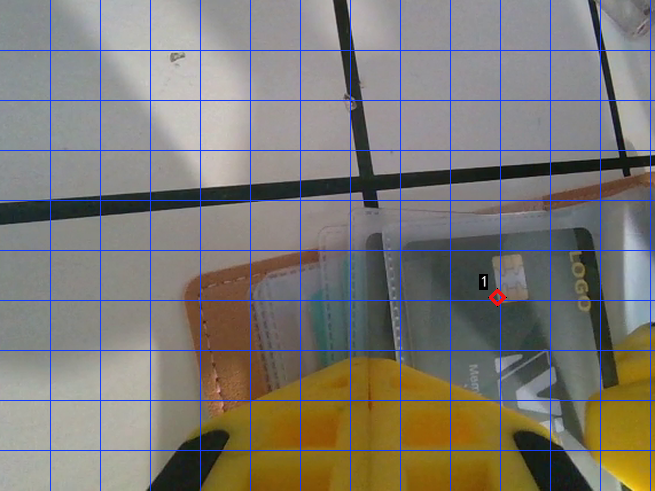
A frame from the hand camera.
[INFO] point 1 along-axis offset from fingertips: 20 millimeters
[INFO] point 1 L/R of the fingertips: right
